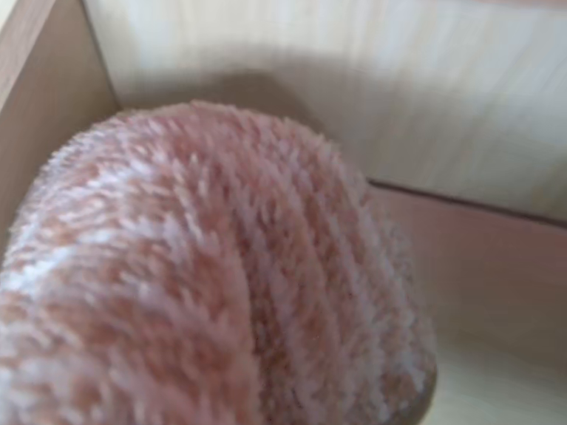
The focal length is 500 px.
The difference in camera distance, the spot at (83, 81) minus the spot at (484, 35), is 21 mm.
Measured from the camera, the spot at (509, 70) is 136 mm away.
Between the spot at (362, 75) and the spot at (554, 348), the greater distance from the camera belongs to the spot at (554, 348).
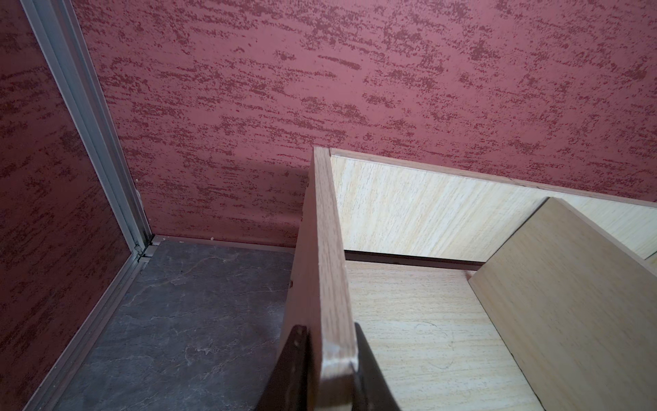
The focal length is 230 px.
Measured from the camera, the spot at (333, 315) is 77 mm away.
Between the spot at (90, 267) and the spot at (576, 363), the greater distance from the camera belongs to the spot at (90, 267).
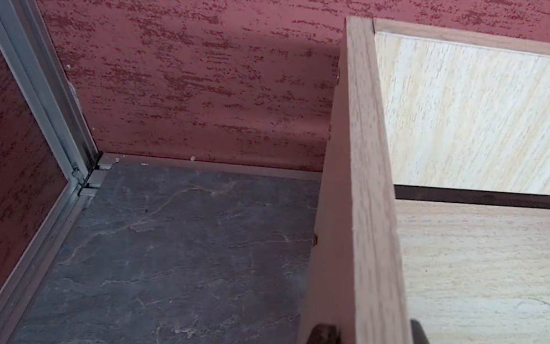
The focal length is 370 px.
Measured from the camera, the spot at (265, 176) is 560 mm away.
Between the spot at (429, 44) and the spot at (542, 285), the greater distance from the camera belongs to the spot at (542, 285).
